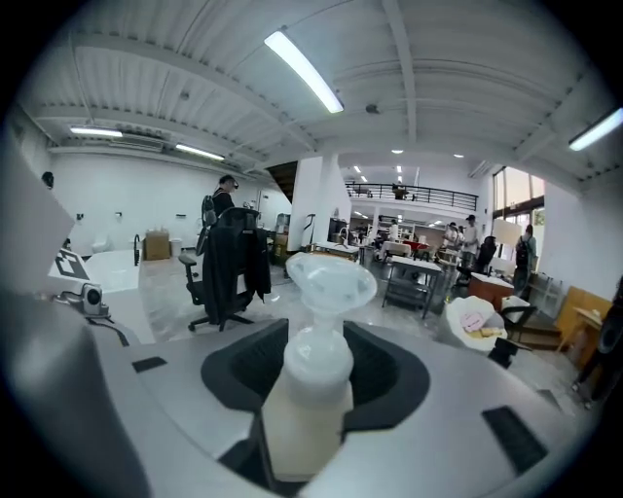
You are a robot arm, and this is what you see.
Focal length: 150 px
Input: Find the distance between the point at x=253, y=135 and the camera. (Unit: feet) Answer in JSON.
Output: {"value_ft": 8.7}
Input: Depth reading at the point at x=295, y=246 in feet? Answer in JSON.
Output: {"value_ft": 12.2}
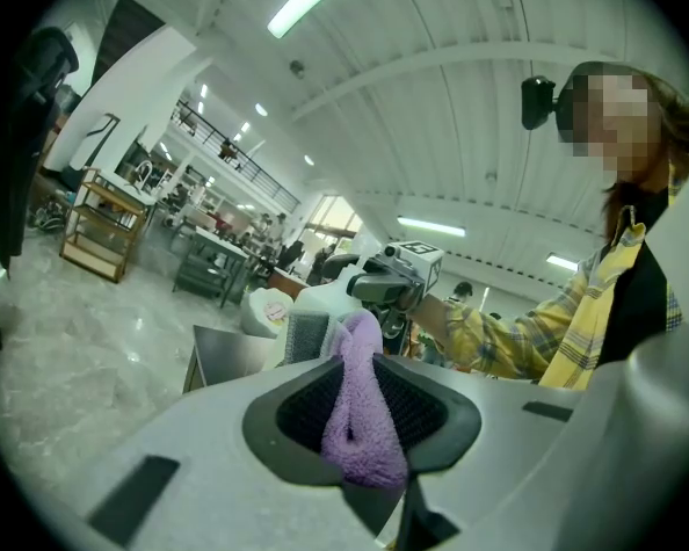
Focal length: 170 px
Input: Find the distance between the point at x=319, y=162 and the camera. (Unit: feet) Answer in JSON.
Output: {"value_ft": 9.2}
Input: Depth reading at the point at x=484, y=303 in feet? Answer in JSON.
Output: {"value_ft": 11.3}
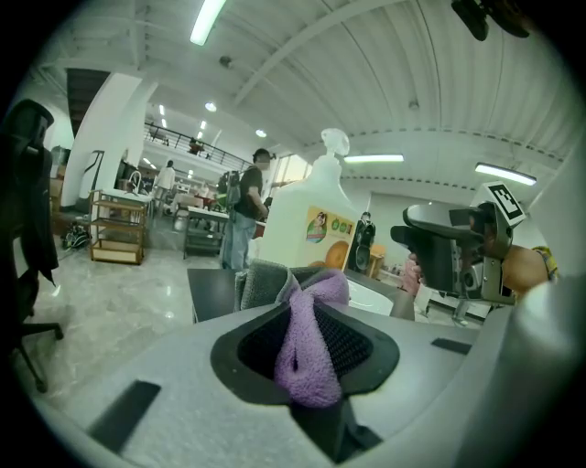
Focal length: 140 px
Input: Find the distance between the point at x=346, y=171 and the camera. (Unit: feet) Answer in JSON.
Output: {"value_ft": 13.4}
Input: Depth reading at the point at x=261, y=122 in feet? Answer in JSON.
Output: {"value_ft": 7.8}
